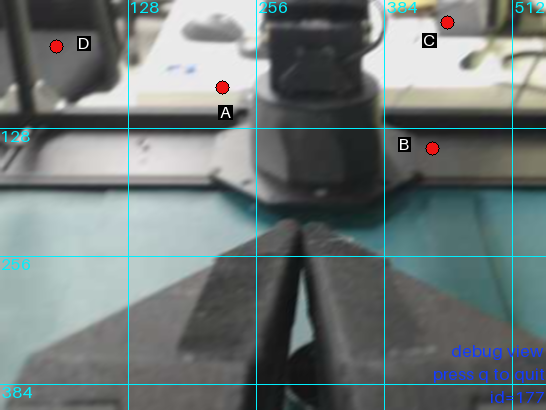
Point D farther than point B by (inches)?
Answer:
Seen from the camera, point D lies further off than point B by about 37.6 inches.
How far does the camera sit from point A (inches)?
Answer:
Point A lies at roughly 41.2 inches from the camera.
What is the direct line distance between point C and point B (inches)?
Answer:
The distance from point C to point B is 19.3 inches.
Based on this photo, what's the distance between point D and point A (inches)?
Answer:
As the crow flies, point D to point A is 29.8 inches.
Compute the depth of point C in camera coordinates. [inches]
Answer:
Point C appears at a camera distance of 46.3 inches.
